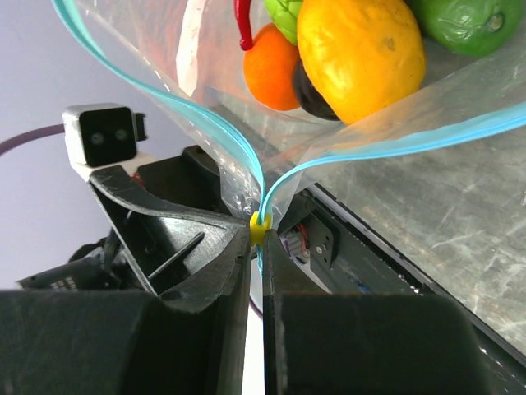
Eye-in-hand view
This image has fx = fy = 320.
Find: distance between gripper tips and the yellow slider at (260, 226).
0.5cm
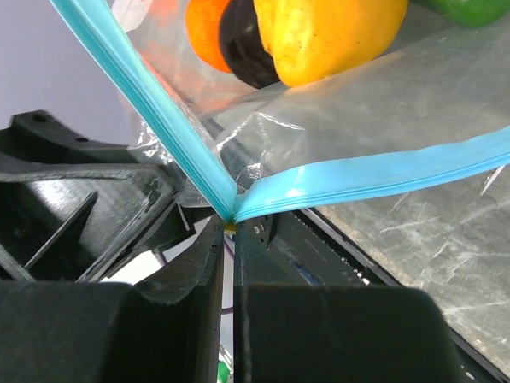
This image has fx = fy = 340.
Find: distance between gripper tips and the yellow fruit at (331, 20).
10.6cm
